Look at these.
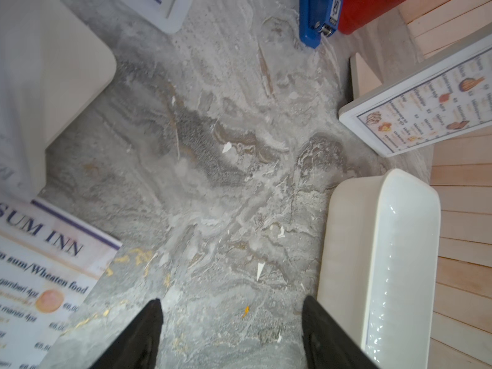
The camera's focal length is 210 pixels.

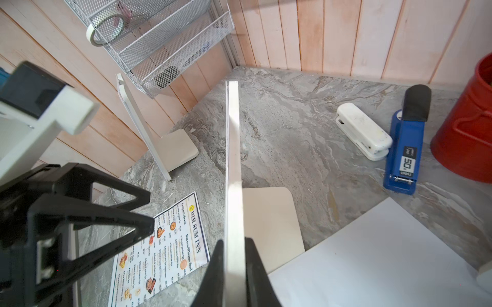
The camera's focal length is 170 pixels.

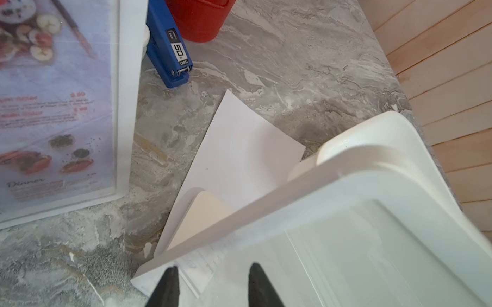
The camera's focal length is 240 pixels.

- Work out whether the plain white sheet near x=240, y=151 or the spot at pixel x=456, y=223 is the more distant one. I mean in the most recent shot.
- My answer is the plain white sheet near x=240, y=151.
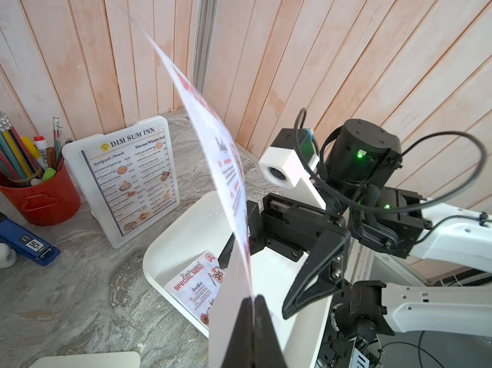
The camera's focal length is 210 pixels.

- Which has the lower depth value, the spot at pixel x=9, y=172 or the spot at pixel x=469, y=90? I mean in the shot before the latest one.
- Closer: the spot at pixel x=9, y=172
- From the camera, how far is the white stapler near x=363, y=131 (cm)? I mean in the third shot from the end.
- Maybe 27.3 centimetres.
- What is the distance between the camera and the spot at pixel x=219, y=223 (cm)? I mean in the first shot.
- I'd say 19.8 centimetres.
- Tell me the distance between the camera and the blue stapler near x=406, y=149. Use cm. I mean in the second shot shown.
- About 23.2 centimetres from the camera.
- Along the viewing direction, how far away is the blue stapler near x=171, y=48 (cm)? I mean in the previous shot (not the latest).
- I'd say 23.9 centimetres.
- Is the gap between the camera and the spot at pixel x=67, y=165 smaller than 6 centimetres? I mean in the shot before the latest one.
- no
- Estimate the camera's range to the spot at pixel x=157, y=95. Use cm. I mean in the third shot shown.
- It's 25.6 centimetres away.
